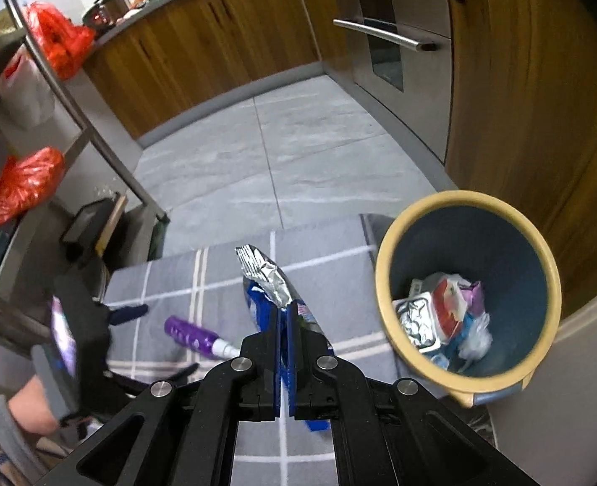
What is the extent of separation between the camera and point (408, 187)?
2.208ft

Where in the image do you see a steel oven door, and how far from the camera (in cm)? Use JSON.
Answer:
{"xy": [393, 47], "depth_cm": 49.1}

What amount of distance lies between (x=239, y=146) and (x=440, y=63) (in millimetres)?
839

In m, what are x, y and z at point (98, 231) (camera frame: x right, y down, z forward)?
(-0.561, -0.037, 0.570)

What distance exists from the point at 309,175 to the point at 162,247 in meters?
0.54

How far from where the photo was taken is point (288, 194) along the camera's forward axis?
77.1cm

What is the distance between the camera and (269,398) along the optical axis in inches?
2.68

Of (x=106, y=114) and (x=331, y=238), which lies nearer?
(x=331, y=238)

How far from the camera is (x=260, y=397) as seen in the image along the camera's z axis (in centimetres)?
6.8

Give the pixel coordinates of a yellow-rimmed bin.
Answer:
(469,299)

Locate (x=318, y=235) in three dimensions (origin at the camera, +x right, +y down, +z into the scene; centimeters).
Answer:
(2.9, -1.1, 36.7)

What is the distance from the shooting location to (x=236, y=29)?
951mm

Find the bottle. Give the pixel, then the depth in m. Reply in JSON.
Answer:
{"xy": [194, 335], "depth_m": 0.297}

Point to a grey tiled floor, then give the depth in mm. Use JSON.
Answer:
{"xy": [284, 148], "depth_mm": 918}

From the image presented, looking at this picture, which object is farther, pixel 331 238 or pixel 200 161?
pixel 200 161

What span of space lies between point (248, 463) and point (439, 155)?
69.8 centimetres

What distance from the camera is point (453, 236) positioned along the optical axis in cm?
35.6

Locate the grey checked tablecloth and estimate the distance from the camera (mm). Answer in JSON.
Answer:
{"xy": [326, 274], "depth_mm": 330}

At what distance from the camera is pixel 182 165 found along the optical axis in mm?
1070

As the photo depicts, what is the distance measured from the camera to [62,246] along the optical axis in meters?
0.61

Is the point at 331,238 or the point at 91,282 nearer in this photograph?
the point at 331,238

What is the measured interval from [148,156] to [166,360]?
1390 mm
